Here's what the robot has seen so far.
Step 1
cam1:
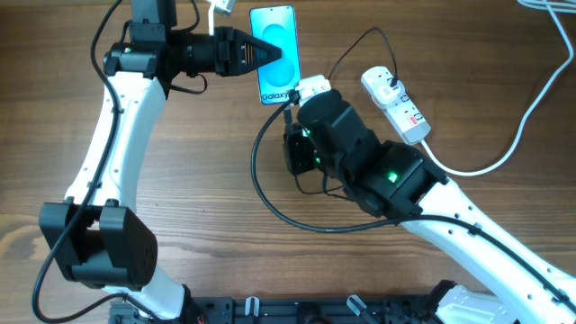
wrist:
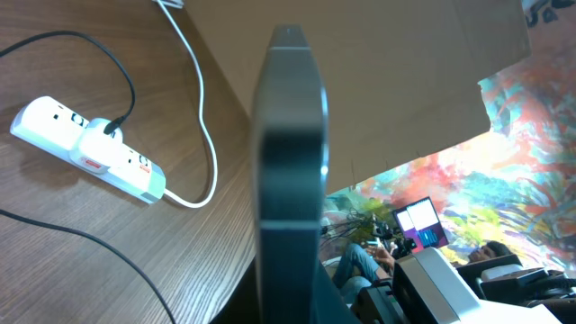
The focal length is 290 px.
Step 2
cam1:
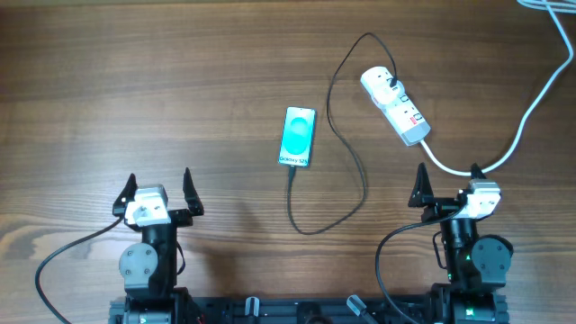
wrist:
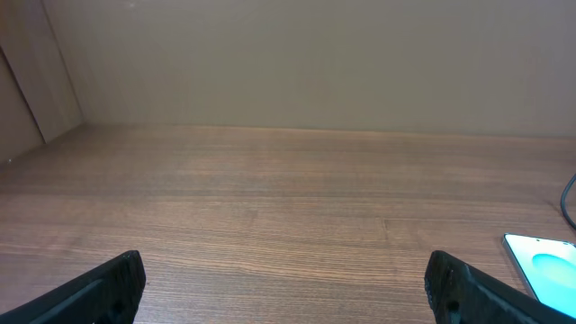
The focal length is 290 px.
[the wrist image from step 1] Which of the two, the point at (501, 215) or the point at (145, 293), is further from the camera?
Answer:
The point at (501, 215)
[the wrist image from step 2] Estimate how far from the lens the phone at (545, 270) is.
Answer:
1.0 ft
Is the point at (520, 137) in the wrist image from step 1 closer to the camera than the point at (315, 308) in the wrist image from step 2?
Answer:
No
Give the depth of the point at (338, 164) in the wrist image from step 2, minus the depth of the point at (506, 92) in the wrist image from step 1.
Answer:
-5.3 ft
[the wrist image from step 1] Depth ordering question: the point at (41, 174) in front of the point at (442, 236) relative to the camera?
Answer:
Yes
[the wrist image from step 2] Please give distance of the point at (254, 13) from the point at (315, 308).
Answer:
1.6 ft
